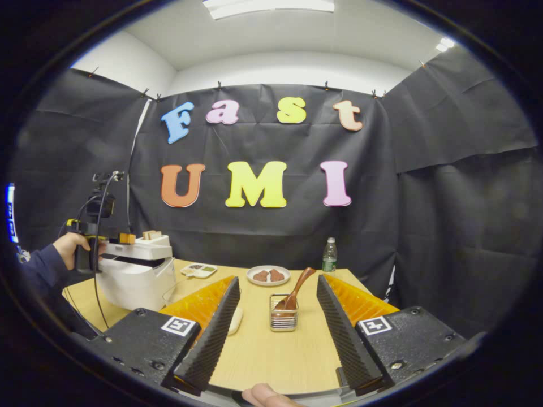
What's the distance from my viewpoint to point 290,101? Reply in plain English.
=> Looking through the camera, point 290,101 is about 107.4 cm away.
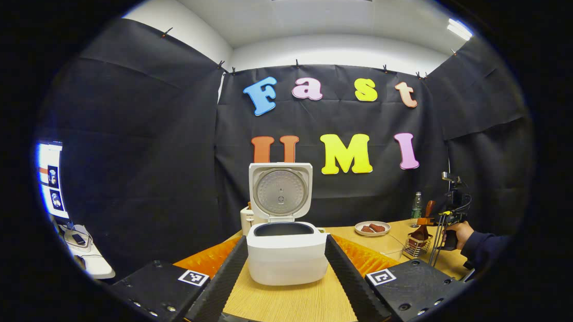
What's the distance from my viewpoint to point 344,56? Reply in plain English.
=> Looking through the camera, point 344,56 is about 109.4 cm away.
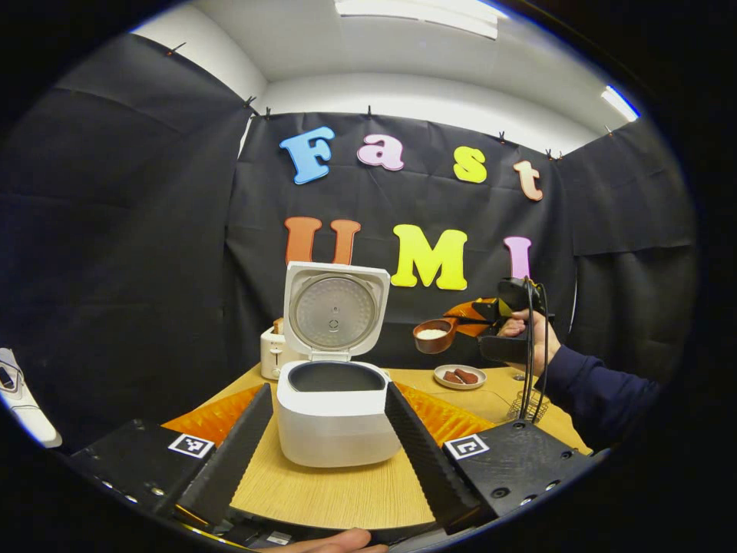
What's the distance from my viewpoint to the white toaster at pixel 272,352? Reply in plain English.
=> Looking through the camera, the white toaster at pixel 272,352 is about 60.3 cm away.
